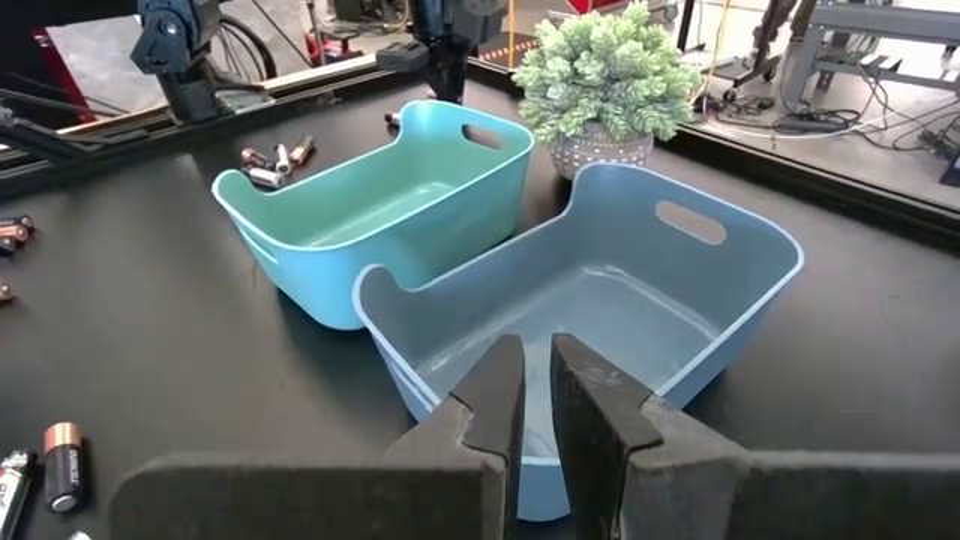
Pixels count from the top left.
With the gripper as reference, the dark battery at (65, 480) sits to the left.
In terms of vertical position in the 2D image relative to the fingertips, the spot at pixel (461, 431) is further down.
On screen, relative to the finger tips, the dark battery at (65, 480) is lower.
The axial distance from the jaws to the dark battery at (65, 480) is 3.3 in.
